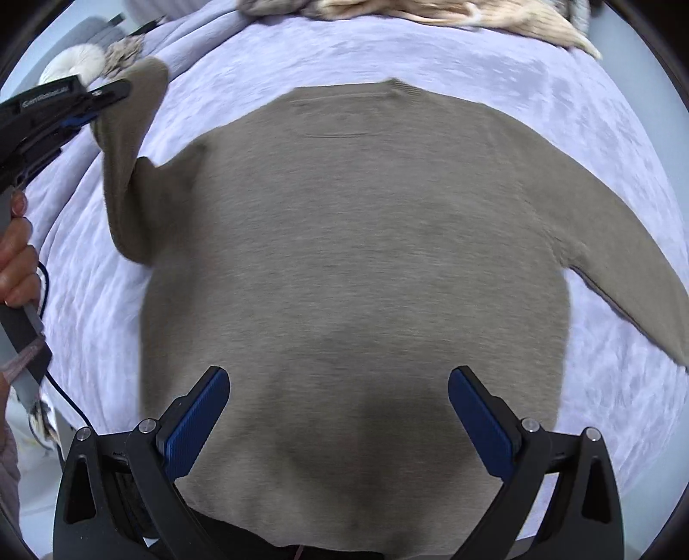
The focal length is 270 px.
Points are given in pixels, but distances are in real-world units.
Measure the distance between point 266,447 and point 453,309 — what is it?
0.181 m

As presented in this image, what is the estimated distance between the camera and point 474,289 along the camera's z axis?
184 mm

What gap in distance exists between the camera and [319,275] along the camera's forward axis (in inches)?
8.04

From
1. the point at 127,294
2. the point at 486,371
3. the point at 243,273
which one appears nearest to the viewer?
the point at 486,371

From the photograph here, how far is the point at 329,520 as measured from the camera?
0.534 ft

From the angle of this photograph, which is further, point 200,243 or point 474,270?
point 200,243

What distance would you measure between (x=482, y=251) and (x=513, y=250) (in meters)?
0.031

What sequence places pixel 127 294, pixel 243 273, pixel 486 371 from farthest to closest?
pixel 127 294, pixel 243 273, pixel 486 371

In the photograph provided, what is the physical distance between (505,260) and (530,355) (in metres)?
0.080

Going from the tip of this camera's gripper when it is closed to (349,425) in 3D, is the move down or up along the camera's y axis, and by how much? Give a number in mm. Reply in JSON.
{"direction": "down", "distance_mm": 61}

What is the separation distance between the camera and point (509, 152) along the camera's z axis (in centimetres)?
19.9

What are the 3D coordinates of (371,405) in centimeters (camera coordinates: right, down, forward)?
(2.3, 8.1, 18.1)

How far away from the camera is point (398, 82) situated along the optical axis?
0.228 meters

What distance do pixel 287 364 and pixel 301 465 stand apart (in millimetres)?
84

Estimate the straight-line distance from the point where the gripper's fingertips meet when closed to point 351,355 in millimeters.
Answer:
62

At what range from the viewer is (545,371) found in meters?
0.162

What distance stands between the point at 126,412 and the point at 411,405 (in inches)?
12.88

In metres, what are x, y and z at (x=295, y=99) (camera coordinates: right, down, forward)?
(-0.052, -0.231, 0.249)

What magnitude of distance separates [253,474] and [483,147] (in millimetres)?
368

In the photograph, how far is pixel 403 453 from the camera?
16.9cm

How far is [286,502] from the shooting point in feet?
0.559

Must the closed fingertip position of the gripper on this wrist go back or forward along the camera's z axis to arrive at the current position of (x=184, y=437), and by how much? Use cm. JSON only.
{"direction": "back", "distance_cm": 6.2}

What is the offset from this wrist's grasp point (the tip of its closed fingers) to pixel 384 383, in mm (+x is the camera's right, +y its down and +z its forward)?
(31, 28, 53)

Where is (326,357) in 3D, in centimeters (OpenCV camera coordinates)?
(-1.0, 4.6, 19.2)

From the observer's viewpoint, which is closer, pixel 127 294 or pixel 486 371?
pixel 486 371

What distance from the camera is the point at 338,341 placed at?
19.3 centimetres

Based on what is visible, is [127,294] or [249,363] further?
[127,294]
